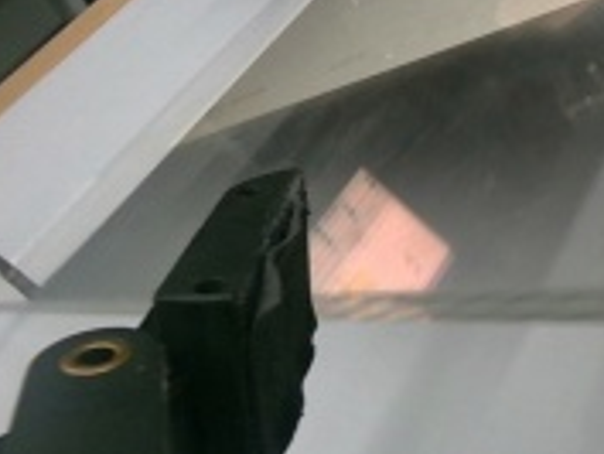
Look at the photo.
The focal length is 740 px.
> How far from the surface at (25, 179) is the surface at (206, 384)? No need to be exact. Don't use digits.
Twelve inches
> Is the surface at (25, 179) further away from the camera than the surface at (366, 39)? Return a boolean.
True
> What is the range offset of the surface at (100, 237) behind the surface at (581, 240)? No need to be exact. Don't use digits.
Four inches
